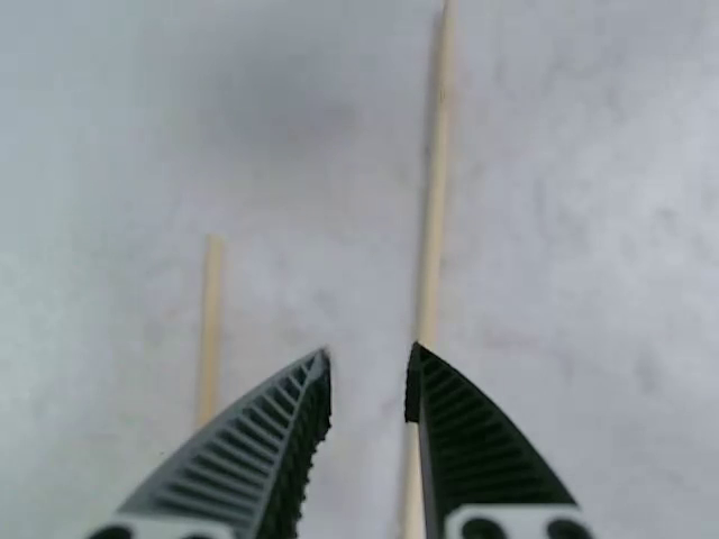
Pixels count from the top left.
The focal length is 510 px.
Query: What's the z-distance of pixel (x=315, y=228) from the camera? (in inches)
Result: ~6.9 in.
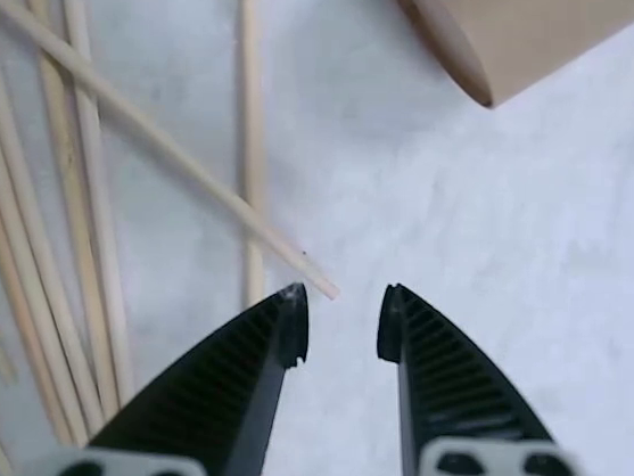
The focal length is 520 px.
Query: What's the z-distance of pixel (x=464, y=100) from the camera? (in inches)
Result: ~6.5 in.
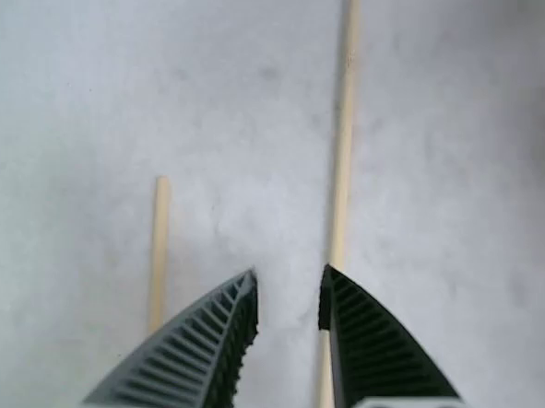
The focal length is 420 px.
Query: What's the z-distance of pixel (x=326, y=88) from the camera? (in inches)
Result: ~6.3 in.
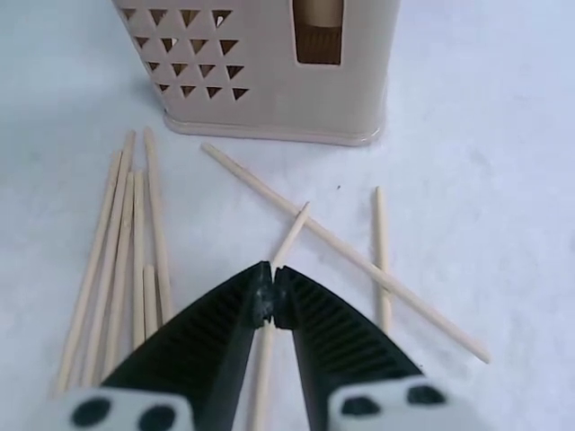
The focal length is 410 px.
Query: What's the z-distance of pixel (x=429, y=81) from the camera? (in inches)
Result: ~10.9 in.
